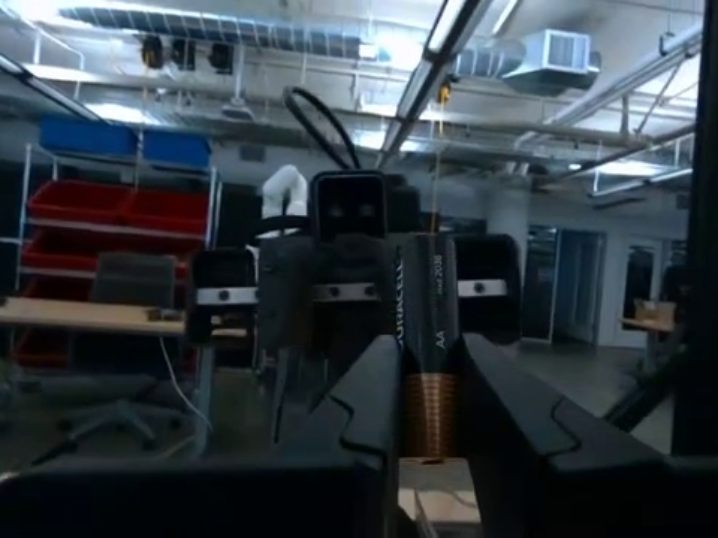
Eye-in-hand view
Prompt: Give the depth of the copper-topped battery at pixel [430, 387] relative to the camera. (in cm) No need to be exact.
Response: 9 centimetres

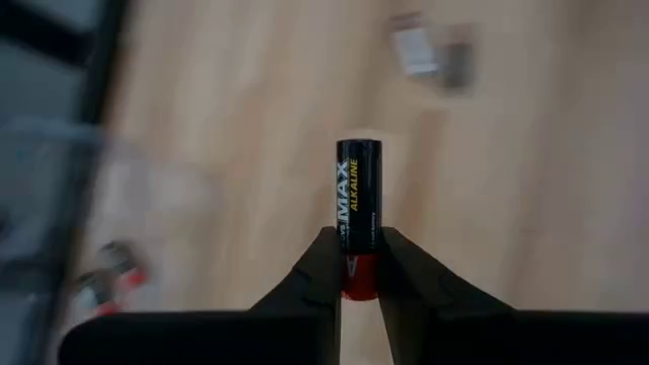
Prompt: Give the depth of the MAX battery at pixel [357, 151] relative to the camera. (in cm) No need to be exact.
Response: 9 centimetres

